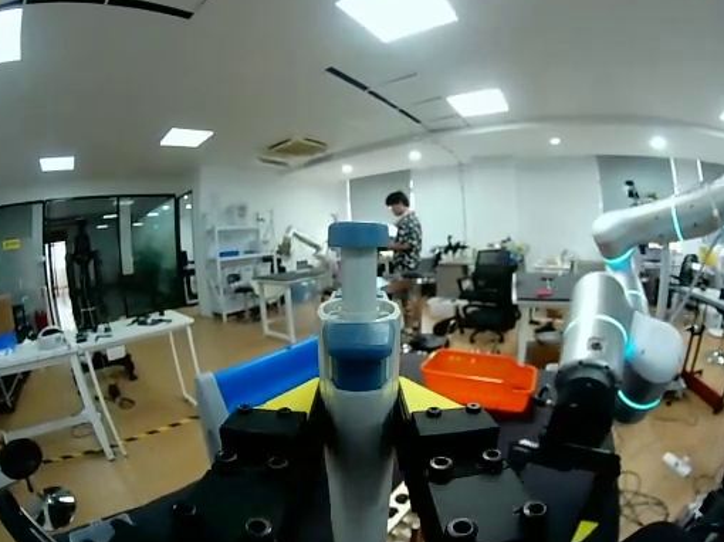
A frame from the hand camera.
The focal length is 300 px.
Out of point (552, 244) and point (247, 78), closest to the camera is point (247, 78).
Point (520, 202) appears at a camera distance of 4.62 m.
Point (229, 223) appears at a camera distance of 4.64 m.
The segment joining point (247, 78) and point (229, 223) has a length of 2.95 m.
